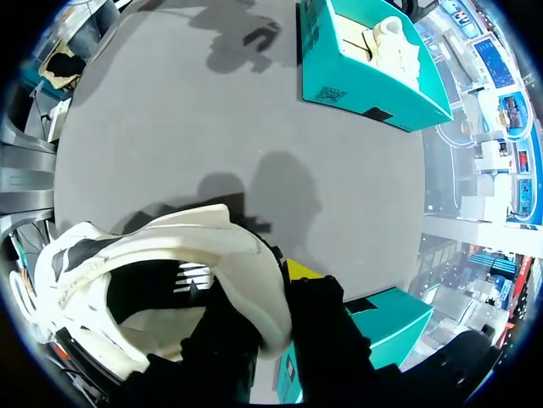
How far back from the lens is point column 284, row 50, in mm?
279 mm.
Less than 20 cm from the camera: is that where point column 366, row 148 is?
No.
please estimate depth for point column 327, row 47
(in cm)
17.7 cm.
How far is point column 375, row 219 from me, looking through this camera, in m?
0.322 m.
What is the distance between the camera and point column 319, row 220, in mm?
299 mm.
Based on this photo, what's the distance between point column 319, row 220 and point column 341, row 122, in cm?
18.5 cm.
